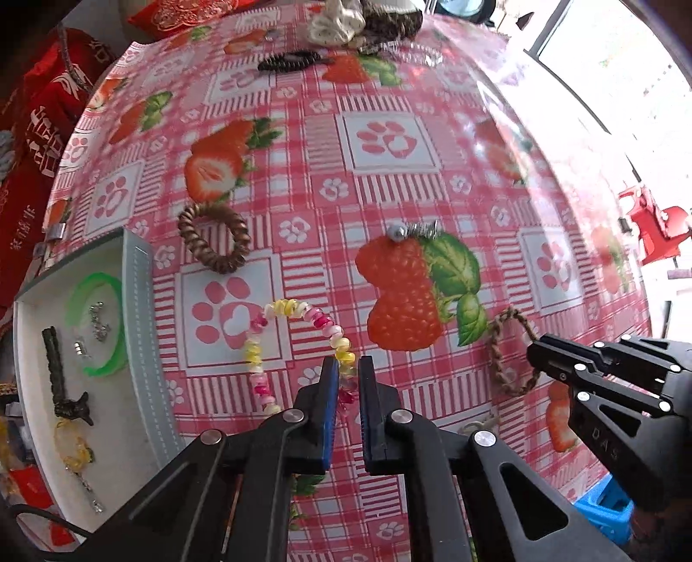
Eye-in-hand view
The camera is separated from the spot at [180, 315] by 14.8 cm.
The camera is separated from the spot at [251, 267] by 15.8 cm.
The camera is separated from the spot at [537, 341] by 14.6 cm.
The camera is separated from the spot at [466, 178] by 18.5 cm.
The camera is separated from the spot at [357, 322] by 15.7 cm.
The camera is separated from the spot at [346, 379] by 13.1 cm.
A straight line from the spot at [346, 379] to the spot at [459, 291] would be 9.4 cm long.
